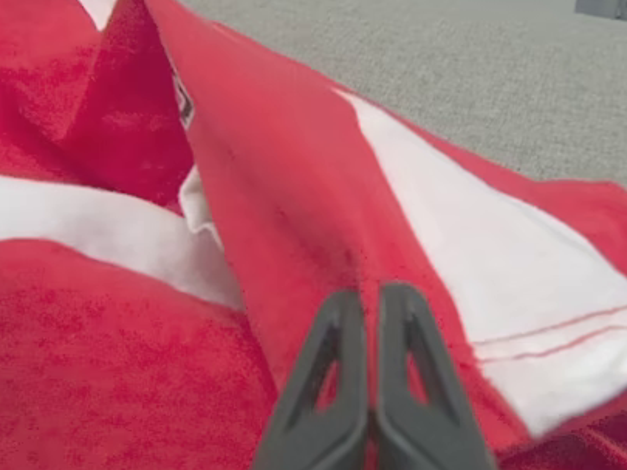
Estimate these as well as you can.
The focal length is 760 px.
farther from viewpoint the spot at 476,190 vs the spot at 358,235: spot at 476,190
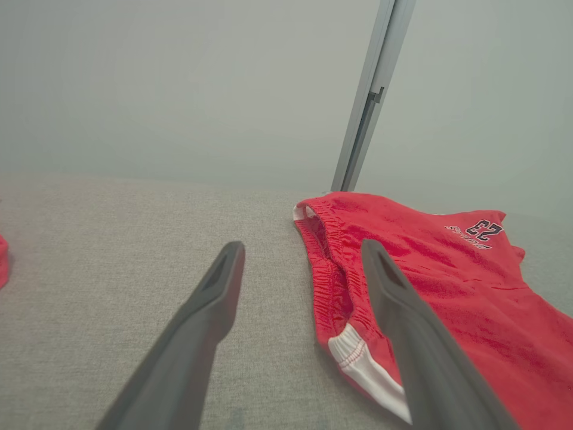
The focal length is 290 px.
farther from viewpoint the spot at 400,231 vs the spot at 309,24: spot at 309,24
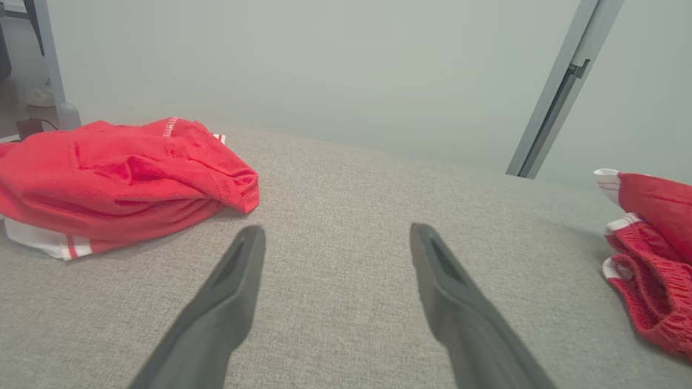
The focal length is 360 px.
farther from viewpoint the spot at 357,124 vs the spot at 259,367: spot at 357,124
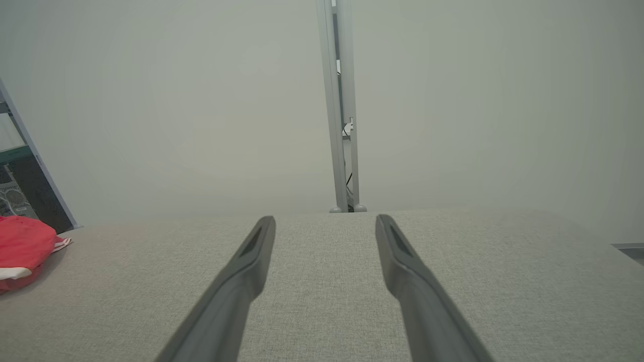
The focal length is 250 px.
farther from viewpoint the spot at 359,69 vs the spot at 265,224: spot at 359,69
